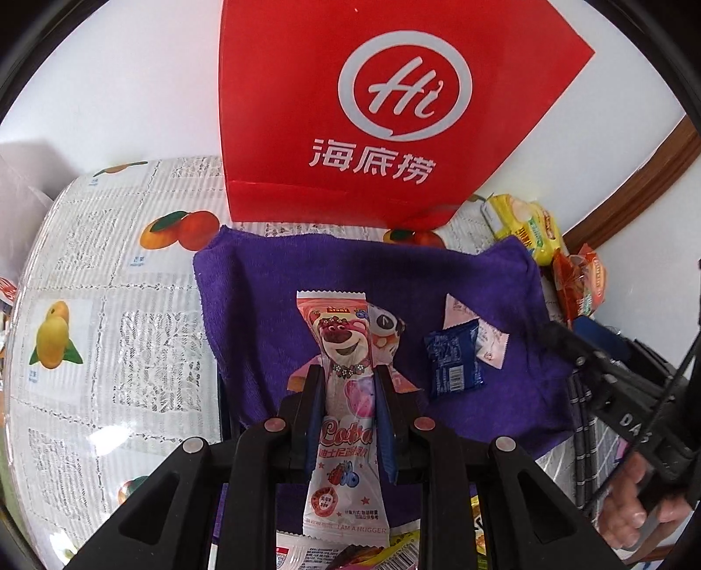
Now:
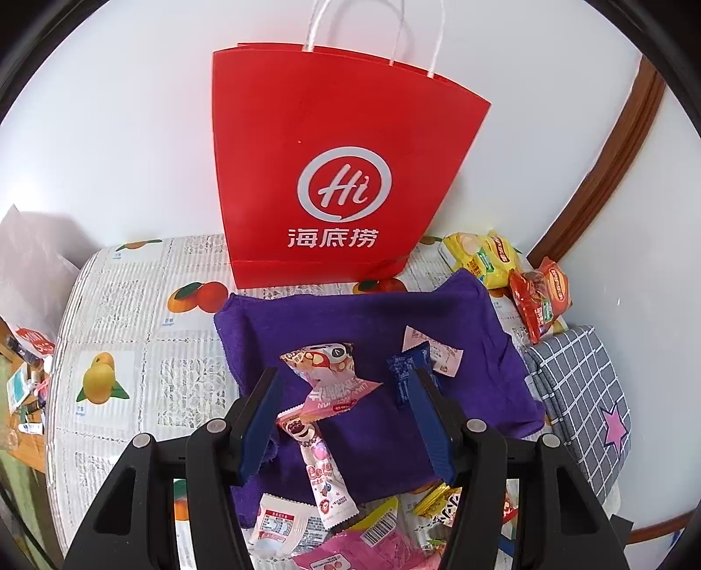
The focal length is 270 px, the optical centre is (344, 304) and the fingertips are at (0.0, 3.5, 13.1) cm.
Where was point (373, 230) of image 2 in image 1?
[429, 160]
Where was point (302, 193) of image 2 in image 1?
[345, 86]
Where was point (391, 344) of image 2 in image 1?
[427, 316]
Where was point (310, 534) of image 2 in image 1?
[308, 567]
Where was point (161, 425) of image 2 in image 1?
[117, 404]
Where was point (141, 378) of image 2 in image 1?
[97, 336]
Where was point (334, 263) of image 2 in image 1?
[366, 199]
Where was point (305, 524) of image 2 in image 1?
[302, 557]
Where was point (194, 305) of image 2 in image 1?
[173, 240]
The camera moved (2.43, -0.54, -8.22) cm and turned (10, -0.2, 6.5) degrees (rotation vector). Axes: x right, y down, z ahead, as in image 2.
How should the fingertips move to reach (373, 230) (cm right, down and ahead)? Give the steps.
In image 1: (429, 160)
Lens distortion: too large to triangulate
Depth by eye ≈ 27.8 cm
Right of the camera ≈ 3.0 cm
Down from the camera ≈ -7.9 cm
Offset = (right, down, depth) - fingertips = (3.0, -7.9, 27.8) - (0.0, 3.5, 13.1) = (3.0, -11.4, 14.7) cm
Is that point where the fingertips would close? no
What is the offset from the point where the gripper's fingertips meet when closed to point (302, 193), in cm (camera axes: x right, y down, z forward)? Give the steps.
In image 1: (345, 86)
Lens distortion: too large to triangulate
Depth by eye ≈ 22.1 cm
Right of the camera ≈ -3.7 cm
Down from the camera ≈ -9.7 cm
Offset = (right, down, depth) - fingertips = (-3.7, -9.7, 22.1) - (0.0, 3.5, 13.1) = (-3.7, -13.2, 9.0) cm
Is that point where the fingertips would close? no
